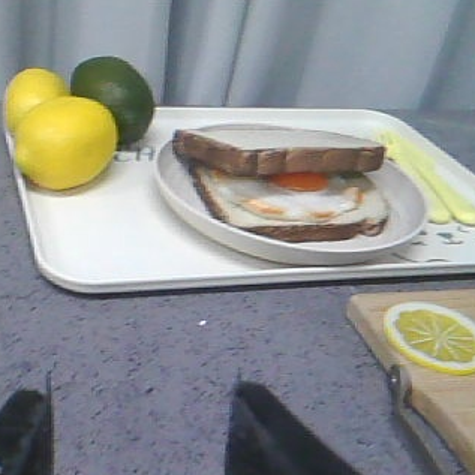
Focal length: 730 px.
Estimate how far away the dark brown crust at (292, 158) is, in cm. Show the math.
Physical span ≈ 15.2 cm
Edge pixels: (173, 150), (381, 165)
Apparent span = √((381 − 173)² + (165 − 150)²) = 209 px
Depth = focal length × physical span / apparent span = 730 × 15.2 / 209 = 53.1 cm
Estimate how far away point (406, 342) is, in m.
0.40
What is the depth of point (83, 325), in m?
0.41
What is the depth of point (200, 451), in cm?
34.5
